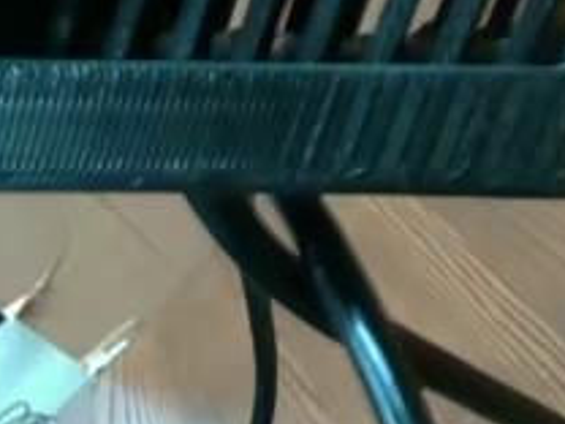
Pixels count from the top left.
Prompt: Is it the case that point (292, 112) is closer to the camera than point (61, 305)? Write 1 for yes and 0 for no.
Response: 1

Prompt: need distance point (61, 305) to point (292, 112)
Response: ~0.88m

Prompt: So how far away from us is point (164, 202) in this picture?
Response: ~0.91m

Prompt: If I drew a straight line from point (50, 82) to point (175, 85), how long would it be?
Response: ~0.01m

Prompt: What depth would a depth sensor at the camera report for point (148, 42)?
Response: ~0.07m

